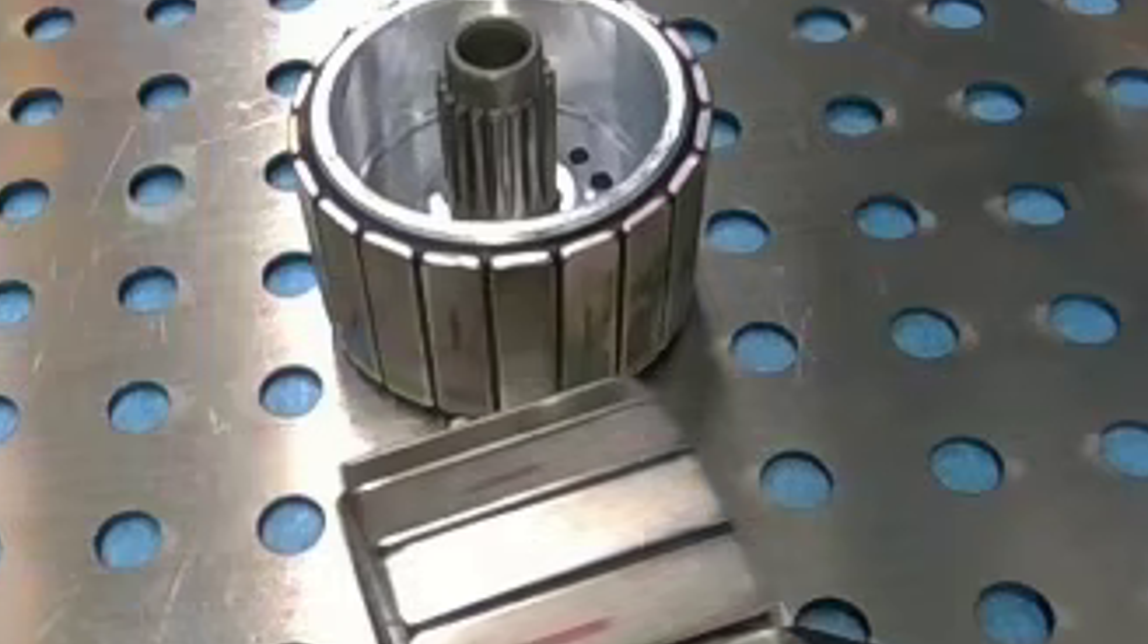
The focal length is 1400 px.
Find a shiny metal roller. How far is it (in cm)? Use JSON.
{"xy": [502, 138], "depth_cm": 11.3}
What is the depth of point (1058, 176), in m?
0.139
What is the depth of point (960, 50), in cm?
15.0
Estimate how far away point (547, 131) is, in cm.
11.5
